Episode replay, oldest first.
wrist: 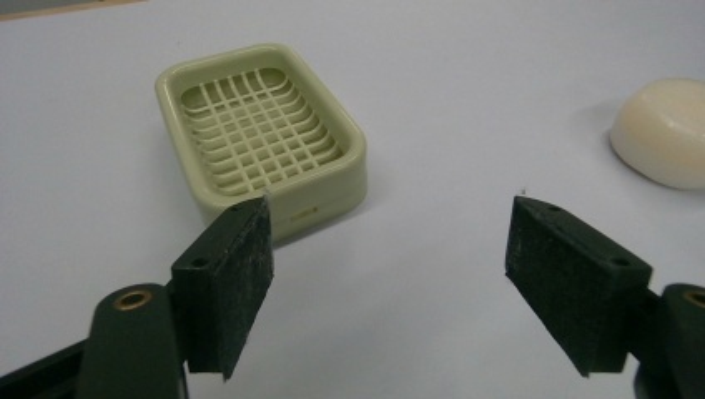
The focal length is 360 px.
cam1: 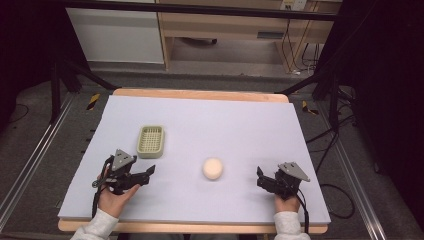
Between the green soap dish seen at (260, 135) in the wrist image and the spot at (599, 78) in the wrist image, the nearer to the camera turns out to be the green soap dish seen at (260, 135) in the wrist image.
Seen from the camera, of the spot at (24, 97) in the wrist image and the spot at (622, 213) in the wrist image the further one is the spot at (24, 97) in the wrist image.
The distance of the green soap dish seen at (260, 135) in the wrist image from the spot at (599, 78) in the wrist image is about twenty-five centimetres.
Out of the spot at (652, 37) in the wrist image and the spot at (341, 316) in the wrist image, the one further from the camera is the spot at (652, 37) in the wrist image.
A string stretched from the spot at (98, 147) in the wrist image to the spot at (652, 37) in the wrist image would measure forty-four centimetres.
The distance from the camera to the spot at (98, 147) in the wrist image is twenty-one centimetres.
